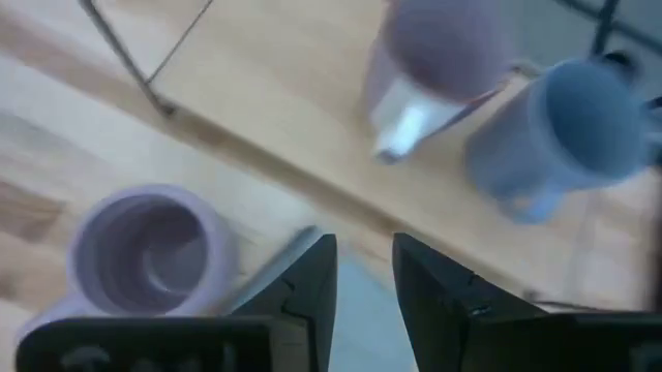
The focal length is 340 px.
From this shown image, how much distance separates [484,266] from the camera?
29.3cm

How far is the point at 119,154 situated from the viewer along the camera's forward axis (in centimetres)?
30.2

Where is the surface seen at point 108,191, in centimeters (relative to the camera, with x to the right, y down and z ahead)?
(-19.8, 0.3, 29.3)

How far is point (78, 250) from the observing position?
0.185 m

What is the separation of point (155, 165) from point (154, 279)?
101mm

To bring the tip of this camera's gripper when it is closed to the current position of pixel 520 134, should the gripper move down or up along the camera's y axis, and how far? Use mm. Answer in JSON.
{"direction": "up", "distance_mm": 53}

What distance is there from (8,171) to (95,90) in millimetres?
98

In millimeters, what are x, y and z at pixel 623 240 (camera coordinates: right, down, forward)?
(291, 52, 333)

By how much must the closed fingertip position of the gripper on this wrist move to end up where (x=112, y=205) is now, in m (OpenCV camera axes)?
(-0.141, -0.009, 0.087)

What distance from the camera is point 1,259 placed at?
0.878 ft

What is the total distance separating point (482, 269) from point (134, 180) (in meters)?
0.326

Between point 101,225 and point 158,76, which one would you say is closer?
point 101,225

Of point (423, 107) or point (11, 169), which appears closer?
point (423, 107)

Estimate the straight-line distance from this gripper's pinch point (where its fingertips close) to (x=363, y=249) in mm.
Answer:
215

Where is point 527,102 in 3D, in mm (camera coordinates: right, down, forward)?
(125, -55, 215)

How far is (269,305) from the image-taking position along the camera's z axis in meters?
0.062

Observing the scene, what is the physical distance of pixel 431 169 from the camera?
30.0 centimetres

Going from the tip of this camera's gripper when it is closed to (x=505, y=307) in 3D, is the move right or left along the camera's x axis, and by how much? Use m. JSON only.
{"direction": "right", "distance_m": 0.020}

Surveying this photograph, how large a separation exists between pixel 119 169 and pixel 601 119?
1.285 feet

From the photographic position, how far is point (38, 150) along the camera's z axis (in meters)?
0.291

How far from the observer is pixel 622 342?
3.6 centimetres

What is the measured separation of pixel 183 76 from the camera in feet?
0.921

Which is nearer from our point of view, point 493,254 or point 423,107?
point 423,107

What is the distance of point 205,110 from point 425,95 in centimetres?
17.8

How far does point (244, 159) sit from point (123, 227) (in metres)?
0.123
